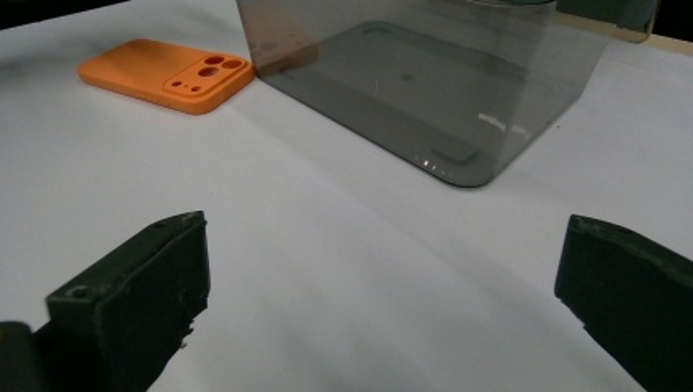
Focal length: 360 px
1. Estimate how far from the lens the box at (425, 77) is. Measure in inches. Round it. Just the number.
7
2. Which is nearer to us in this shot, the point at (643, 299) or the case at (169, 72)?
point at (643, 299)
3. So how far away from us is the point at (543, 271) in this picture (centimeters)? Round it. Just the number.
16
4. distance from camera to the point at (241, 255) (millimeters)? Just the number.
180
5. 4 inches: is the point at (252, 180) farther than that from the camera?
yes
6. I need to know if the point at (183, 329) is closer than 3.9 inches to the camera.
yes
